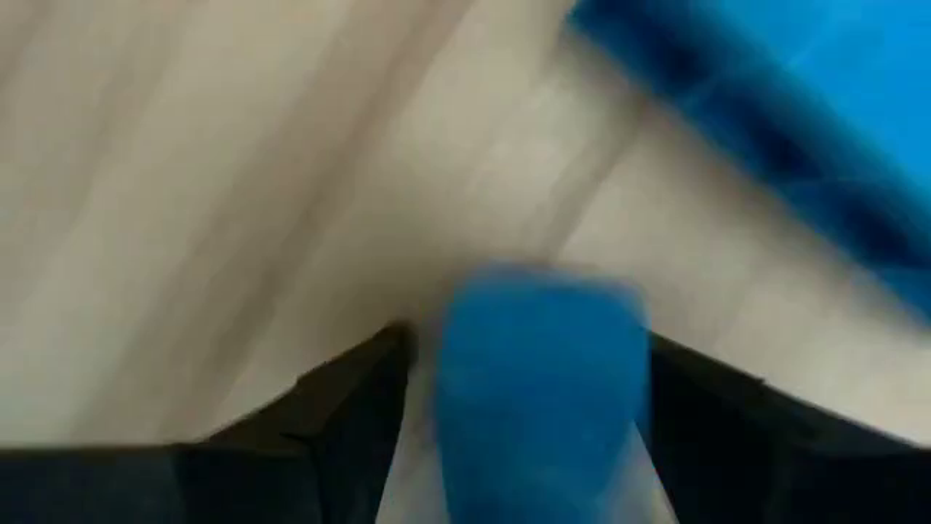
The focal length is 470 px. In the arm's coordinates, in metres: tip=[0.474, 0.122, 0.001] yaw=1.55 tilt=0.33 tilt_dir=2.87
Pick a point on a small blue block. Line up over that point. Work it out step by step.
Small blue block: pixel (538, 382)
Where the gripper would land: (514, 343)
Error right in the image ≈ 0.001 m
Error up in the image ≈ -0.003 m
Image right, in the arm's axes = (cos(yaw), sin(yaw)) = (cos(1.55), sin(1.55)) = (0.021, 1.000)
Image up, in the arm's axes = (-sin(yaw), cos(yaw)) = (-1.000, 0.021)
Move = error right · image right + error up · image up = 0.001 · (0.021, 1.000) + (-0.003) · (-1.000, 0.021) = (0.003, 0.001) m
Target = tip + move = (0.474, 0.122) + (0.003, 0.001) = (0.477, 0.123) m
Distance to move = √(0.003² + 0.001²) = 0.003 m
Lined up before moving (within 0.02 m)? 0.003 < 0.02, so yes
